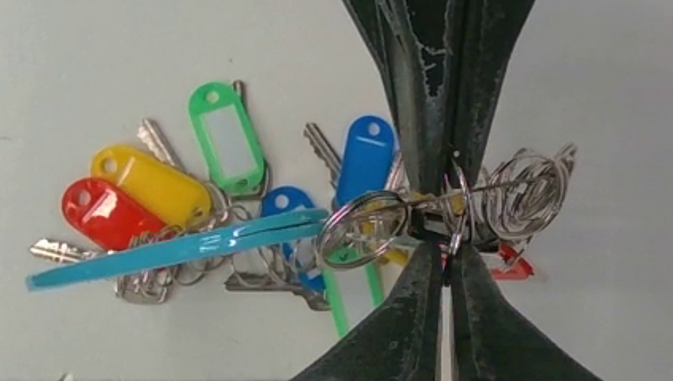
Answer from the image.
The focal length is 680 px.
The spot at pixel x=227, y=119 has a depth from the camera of 305 mm.
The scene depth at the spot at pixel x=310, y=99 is 314 mm.
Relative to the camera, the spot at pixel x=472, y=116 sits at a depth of 133 mm.
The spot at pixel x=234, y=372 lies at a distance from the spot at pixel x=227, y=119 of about 107 mm.
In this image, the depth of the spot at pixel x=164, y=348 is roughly 293 mm.
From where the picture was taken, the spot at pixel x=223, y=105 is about 305 mm away.
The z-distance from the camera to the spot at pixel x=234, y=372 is 297 mm.
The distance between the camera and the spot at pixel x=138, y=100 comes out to 300 mm.
